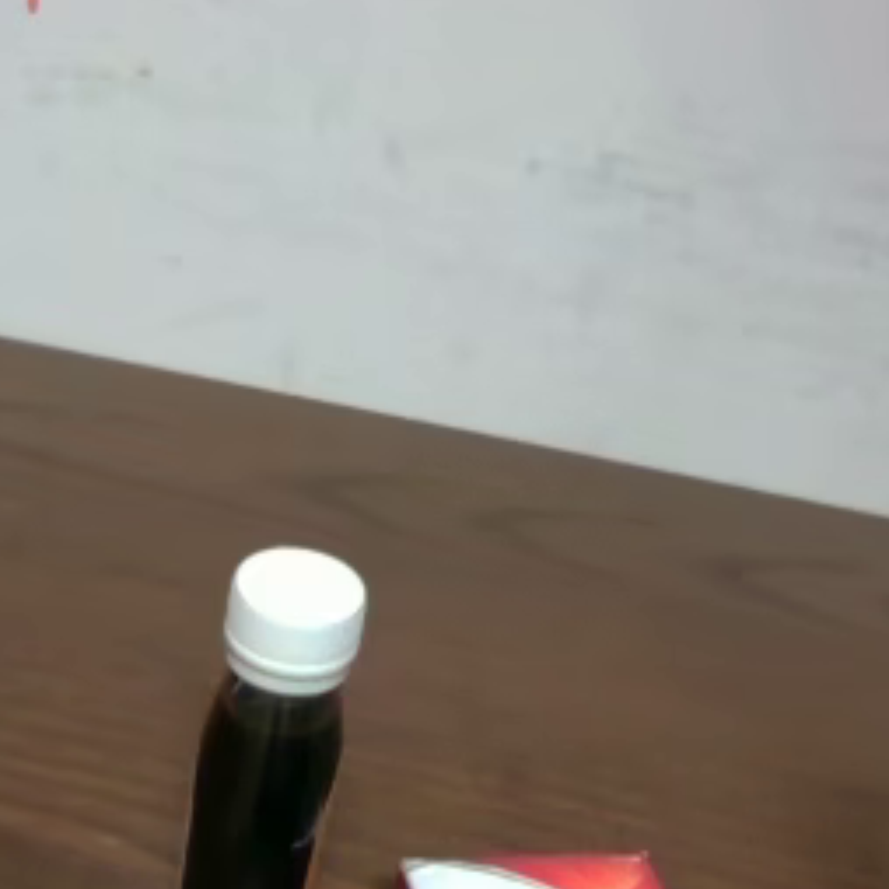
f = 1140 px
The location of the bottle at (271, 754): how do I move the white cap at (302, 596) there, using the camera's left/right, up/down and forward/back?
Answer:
0.008 m left, 0.035 m down, 0.011 m forward.
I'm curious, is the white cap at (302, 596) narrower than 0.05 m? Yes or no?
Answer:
Yes.
